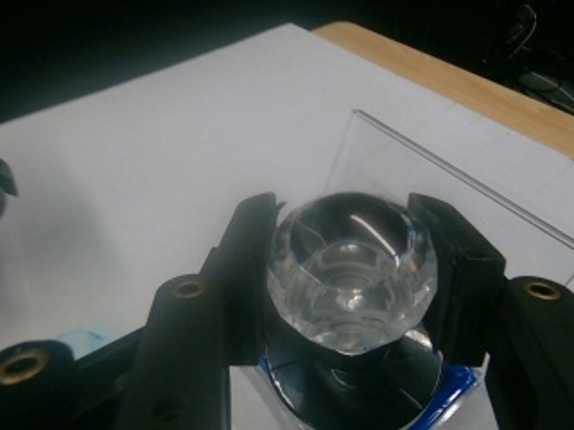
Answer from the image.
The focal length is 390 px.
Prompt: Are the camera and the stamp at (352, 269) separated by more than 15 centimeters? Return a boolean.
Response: False

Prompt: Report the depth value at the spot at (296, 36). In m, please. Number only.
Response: 0.514

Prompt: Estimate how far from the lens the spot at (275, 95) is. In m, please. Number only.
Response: 0.415

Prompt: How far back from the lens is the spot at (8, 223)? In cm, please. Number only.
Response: 31.0

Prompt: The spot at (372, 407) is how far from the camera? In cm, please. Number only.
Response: 8.6

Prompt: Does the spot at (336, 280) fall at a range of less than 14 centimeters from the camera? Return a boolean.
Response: True

